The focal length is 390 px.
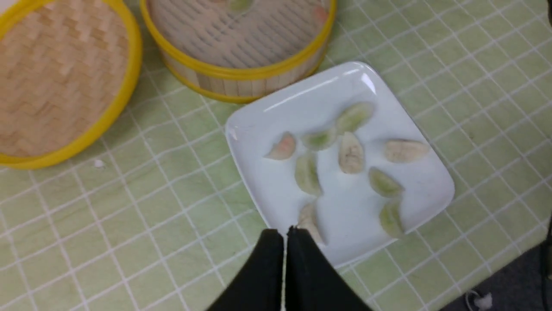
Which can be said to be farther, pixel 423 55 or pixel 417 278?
pixel 423 55

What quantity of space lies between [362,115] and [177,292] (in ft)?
1.04

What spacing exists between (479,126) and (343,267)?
27.7cm

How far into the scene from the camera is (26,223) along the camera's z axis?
46.9 cm

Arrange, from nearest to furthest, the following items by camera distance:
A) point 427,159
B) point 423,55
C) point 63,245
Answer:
point 63,245 < point 427,159 < point 423,55

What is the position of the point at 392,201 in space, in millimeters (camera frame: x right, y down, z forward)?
(144, 52, 487)

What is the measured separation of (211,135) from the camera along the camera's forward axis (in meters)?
0.52

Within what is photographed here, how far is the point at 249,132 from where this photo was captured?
51.1 centimetres

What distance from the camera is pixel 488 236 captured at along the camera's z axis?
48.7 cm

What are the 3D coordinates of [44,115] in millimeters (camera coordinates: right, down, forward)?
(-296, -57, 496)

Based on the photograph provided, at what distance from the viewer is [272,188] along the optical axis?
0.49 m

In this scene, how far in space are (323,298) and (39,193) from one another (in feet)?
1.66

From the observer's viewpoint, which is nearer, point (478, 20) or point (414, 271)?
point (414, 271)

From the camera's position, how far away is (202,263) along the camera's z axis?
46.1 centimetres

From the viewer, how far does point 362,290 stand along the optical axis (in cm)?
45.7

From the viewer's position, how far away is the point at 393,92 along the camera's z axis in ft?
1.82

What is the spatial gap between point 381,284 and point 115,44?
437mm

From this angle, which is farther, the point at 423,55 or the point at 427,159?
the point at 423,55

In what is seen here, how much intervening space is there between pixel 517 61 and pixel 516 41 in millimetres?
37

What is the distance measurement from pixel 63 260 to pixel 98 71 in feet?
0.76

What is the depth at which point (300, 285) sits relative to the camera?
8.6 centimetres

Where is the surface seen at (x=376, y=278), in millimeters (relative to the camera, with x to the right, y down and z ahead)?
(117, 140, 463)

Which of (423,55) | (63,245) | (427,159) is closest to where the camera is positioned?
(63,245)
